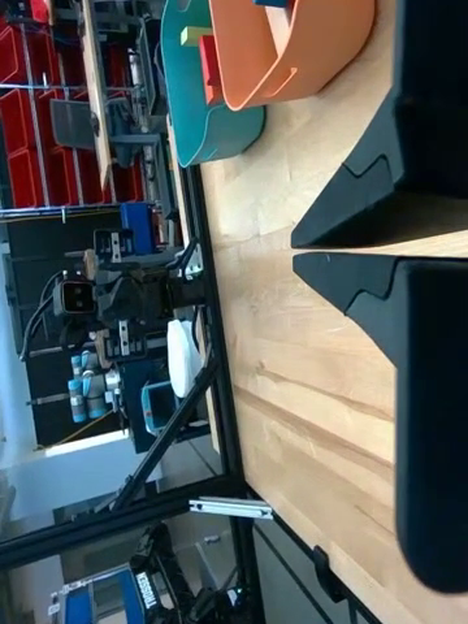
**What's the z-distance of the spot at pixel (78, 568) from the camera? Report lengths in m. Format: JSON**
{"answer_m": 4.47}

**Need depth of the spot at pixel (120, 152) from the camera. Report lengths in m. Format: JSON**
{"answer_m": 3.40}

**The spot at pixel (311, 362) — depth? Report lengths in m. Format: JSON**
{"answer_m": 0.48}

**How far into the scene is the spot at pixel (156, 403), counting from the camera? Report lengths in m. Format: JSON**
{"answer_m": 2.73}

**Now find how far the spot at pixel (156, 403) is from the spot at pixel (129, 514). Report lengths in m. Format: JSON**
{"answer_m": 2.06}

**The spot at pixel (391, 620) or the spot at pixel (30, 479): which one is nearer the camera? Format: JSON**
{"answer": "spot at pixel (391, 620)"}

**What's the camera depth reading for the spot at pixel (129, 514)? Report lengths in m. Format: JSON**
{"answer_m": 0.71}

